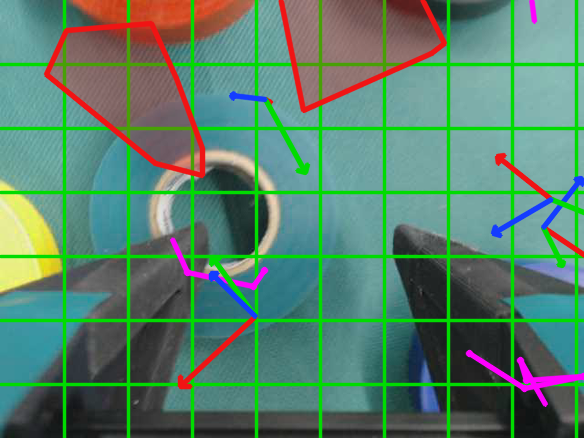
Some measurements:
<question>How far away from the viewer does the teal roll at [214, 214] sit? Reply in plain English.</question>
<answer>Roughly 0.18 m.</answer>
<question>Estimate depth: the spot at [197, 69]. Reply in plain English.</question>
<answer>It's 0.18 m away.</answer>
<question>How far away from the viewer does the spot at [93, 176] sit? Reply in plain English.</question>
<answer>The spot at [93, 176] sits about 0.18 m away.</answer>
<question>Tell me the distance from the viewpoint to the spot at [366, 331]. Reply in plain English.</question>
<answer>0.18 m or so.</answer>
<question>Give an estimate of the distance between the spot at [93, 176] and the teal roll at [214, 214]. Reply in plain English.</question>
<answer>Somewhere around 0.04 m.</answer>
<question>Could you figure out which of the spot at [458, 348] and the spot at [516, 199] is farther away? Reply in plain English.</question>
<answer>The spot at [516, 199] is farther.</answer>
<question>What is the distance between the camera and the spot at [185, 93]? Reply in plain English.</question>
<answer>Approximately 0.18 m.</answer>
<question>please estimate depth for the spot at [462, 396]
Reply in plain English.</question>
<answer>Close to 0.12 m.</answer>
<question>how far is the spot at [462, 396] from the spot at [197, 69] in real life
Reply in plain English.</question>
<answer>I get 0.12 m.</answer>
